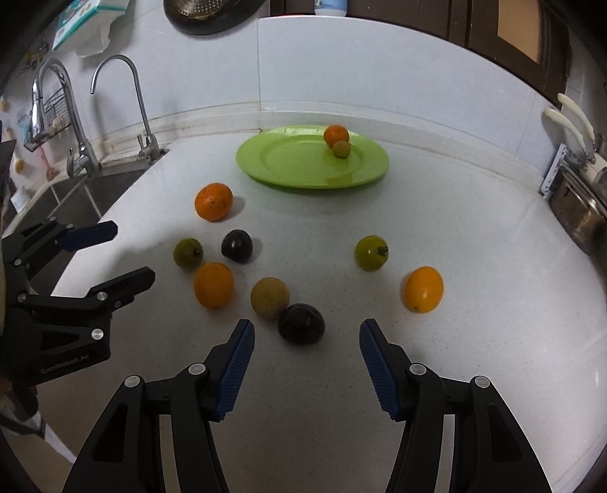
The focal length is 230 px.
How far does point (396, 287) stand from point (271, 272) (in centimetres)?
10.4

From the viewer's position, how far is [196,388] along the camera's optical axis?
63 mm

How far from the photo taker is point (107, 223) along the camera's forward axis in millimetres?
141

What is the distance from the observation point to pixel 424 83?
29.3 cm

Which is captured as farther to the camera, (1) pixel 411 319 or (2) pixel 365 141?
(2) pixel 365 141

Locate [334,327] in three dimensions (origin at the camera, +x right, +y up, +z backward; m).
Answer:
(0.019, -0.047, -0.159)

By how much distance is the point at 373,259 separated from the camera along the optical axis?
17.7 centimetres

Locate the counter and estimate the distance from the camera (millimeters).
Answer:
(474, 341), 146 millimeters

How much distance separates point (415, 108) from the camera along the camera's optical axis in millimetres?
336

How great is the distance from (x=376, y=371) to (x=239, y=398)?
9.0 centimetres

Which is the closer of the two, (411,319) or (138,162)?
(411,319)

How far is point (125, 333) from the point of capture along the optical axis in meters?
0.144

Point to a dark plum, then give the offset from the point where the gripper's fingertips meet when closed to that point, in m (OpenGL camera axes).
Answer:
(301,323), offset (-0.005, -0.001, -0.008)

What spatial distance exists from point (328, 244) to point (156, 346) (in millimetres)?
169

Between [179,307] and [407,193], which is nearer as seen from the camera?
[179,307]

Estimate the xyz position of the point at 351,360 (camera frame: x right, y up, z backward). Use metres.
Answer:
(0.029, -0.066, -0.144)

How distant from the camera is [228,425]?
4.42 inches

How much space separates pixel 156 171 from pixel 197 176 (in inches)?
4.27

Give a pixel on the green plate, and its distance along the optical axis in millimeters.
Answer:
(288, 167), 293 millimeters

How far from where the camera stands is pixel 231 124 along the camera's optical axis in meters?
0.398
